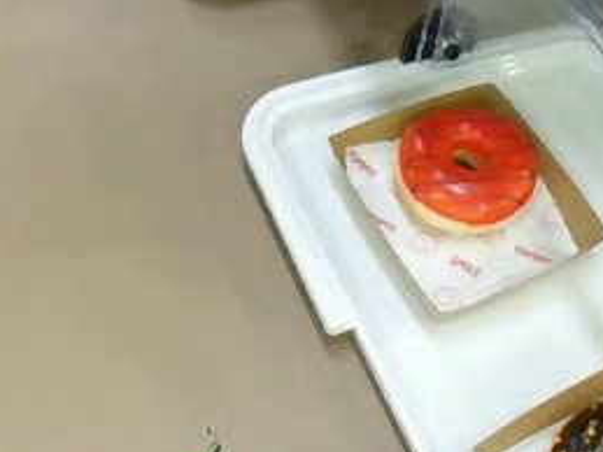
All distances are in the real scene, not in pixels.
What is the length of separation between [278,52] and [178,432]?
29.4cm

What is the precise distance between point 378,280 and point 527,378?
10.7cm

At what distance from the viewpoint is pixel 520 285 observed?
0.506 m

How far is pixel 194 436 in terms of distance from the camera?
458 mm

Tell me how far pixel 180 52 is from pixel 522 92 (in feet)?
0.833

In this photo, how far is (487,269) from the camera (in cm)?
51.3

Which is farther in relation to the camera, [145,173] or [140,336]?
[145,173]

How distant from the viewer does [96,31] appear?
626mm

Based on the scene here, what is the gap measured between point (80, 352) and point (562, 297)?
0.967 feet

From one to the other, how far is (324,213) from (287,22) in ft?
0.608

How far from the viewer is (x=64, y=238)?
52.5 centimetres

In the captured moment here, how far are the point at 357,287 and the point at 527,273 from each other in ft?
0.357

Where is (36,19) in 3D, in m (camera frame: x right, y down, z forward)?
(-0.213, -0.160, 0.632)

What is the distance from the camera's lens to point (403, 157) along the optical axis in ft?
1.720

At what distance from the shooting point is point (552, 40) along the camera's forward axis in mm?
611

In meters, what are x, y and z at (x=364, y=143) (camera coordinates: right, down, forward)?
(0.040, -0.054, 0.543)

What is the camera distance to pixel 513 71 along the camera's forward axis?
60.2cm

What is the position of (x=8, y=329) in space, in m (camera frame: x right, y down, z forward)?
(-0.180, 0.061, 0.490)

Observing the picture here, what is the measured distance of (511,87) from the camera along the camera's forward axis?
596 millimetres

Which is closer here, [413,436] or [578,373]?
[413,436]

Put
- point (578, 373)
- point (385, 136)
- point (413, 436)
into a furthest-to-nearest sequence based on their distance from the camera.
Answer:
point (385, 136), point (578, 373), point (413, 436)

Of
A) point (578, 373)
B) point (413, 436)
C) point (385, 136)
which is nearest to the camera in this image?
point (413, 436)

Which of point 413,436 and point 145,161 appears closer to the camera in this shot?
point 413,436
